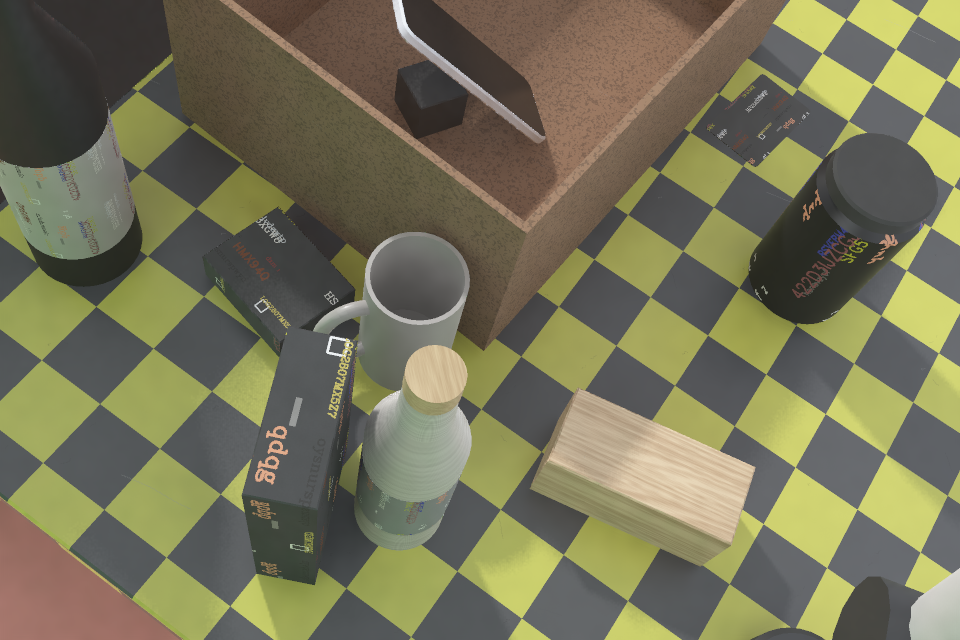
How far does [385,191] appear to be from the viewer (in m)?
0.699

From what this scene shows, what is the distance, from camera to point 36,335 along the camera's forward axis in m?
0.730

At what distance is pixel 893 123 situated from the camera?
925 millimetres

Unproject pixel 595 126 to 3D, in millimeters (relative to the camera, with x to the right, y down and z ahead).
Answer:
(95, -158, 873)

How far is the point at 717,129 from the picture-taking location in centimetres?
89.3

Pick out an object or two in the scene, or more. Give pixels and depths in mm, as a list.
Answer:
- jar (843, 227): 706 mm
- bottle (413, 452): 557 mm

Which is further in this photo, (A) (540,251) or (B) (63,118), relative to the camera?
(A) (540,251)

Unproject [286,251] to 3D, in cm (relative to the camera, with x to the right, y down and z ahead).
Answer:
(-13.7, -4.8, 75.3)

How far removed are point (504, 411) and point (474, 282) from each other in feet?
0.341

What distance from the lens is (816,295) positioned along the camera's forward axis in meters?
0.776

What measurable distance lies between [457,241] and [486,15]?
0.306 meters

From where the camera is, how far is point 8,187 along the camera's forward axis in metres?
0.646

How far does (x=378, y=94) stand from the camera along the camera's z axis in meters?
0.855

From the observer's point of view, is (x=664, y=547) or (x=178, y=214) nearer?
(x=664, y=547)

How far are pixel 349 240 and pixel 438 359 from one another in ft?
0.977

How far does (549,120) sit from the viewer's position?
2.850 feet

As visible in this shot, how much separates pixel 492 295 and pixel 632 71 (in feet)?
0.996

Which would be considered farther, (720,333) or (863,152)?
(720,333)
